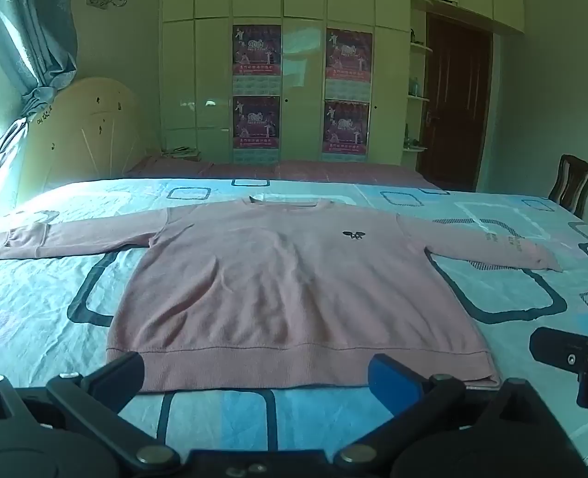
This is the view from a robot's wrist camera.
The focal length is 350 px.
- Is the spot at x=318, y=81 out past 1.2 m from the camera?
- yes
